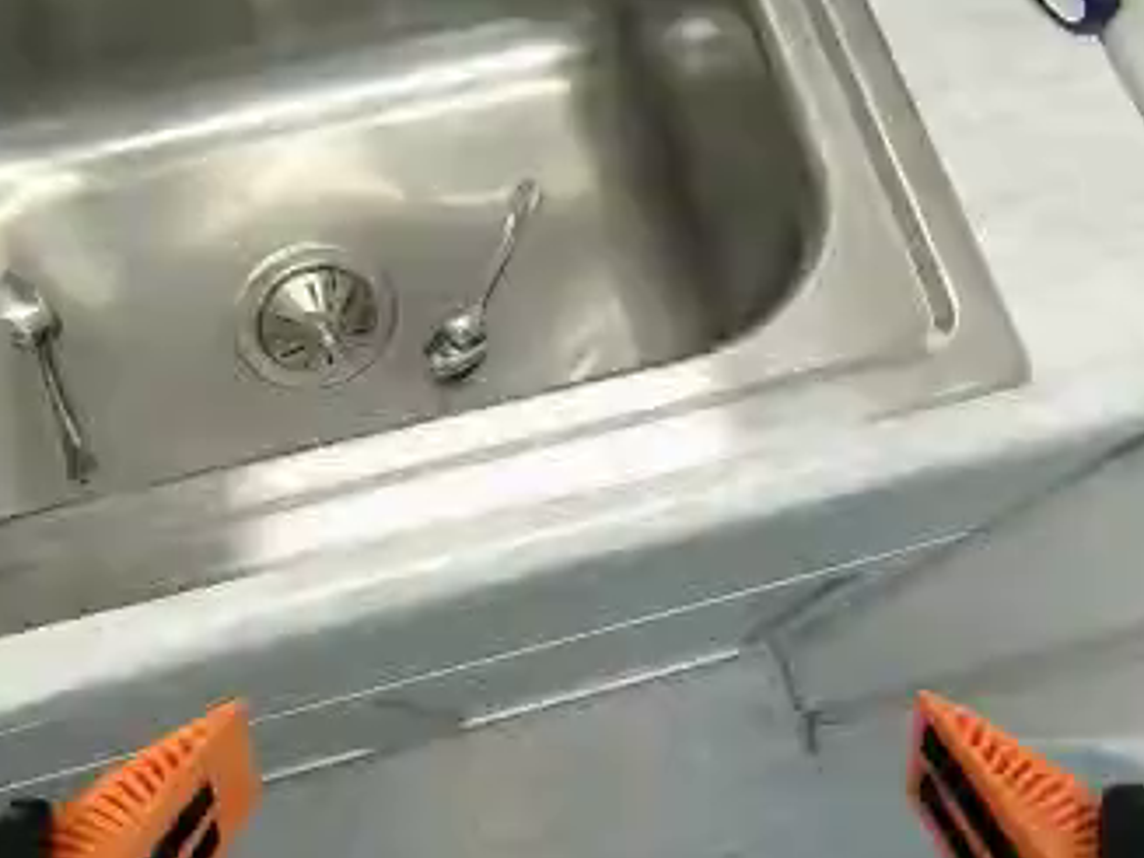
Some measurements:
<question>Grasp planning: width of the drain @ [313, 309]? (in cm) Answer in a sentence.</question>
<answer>A gripper closing on the drain @ [313, 309] needs an opening of about 10.4 centimetres.</answer>
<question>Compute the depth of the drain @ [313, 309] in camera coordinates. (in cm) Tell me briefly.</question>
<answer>The depth at the drain @ [313, 309] is 57.1 centimetres.</answer>
